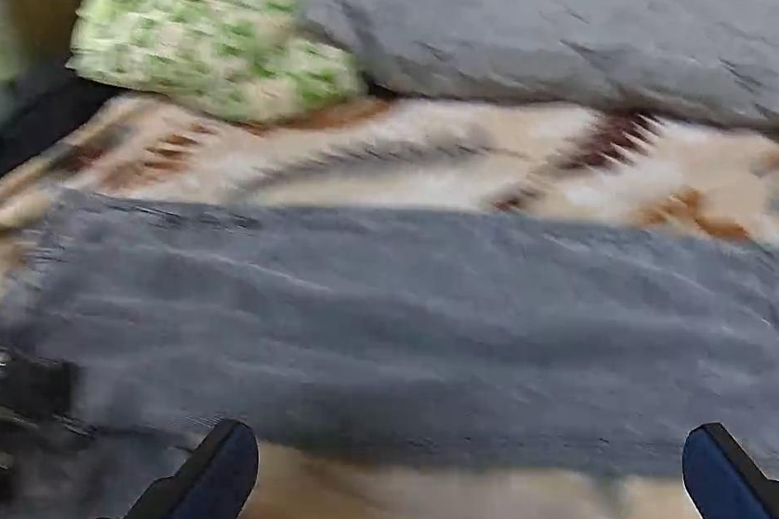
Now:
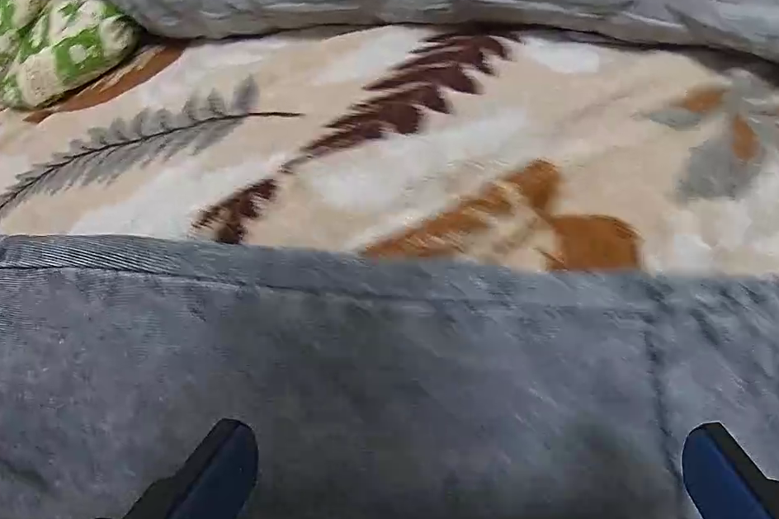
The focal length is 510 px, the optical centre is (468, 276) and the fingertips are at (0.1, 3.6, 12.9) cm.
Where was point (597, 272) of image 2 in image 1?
[732, 240]
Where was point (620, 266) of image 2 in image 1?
[741, 244]
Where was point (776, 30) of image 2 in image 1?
out of view
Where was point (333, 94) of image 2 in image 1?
[543, 142]
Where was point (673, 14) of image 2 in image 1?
[756, 107]
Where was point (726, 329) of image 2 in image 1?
out of view
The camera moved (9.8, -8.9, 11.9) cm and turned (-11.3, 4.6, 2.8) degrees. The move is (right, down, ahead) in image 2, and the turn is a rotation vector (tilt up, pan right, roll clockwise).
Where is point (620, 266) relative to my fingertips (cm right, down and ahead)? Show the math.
Same point in image 1: (741, 244)
Lens distortion: large, but it has little effect on this depth
Without the rotation = (741, 244) rotated by (11.3, -4.6, -2.8) degrees = (694, 131)
Disparity in y = 131 - 266 = -135 px
Pixels from centre = 131 - 276 = -145 px
Depth = (focal length × move down - pixels from centre × move ahead) / disparity = (510 × (-8.9) - (-145) × 11.9) / (-135) = (-4539 - (-1725.5)) / (-135) = -2813.5 / (-135) = 20.8 cm
Right of the camera ≈ 6.4 cm
Down from the camera ≈ -0.4 cm
Offset = (right, down, depth) - fingertips = (6.4, -0.4, 20.8) - (0.1, 3.6, 12.9) = (6.3, -4.0, 7.9) cm
Would closing now pinch that exact spot? no
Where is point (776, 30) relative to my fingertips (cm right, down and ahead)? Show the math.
Same point in image 1: out of view, so can't triangulate
Depth ≈ 22.4 cm
Right of the camera ≈ 17.4 cm
Down from the camera ≈ -13.9 cm
Offset = (right, down, depth) - fingertips = (17.4, -13.9, 22.4) - (0.1, 3.6, 12.9) = (17.3, -17.5, 9.5) cm
Would closing now pinch that exact spot? no
